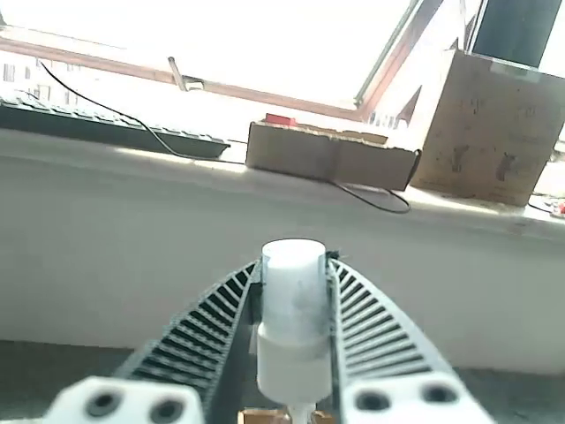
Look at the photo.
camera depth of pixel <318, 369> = 13.0 centimeters
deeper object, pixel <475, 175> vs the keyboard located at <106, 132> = pixel <475, 175>
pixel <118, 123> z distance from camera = 40.2 centimeters
